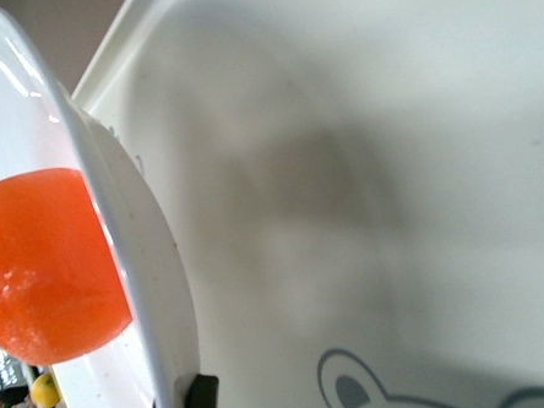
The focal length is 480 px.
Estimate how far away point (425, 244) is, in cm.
11.9
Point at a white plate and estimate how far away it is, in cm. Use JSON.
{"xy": [36, 126], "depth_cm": 21.0}
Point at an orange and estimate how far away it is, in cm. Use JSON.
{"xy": [49, 292], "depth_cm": 15.1}
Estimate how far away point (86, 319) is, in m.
0.158
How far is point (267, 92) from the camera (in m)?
0.156
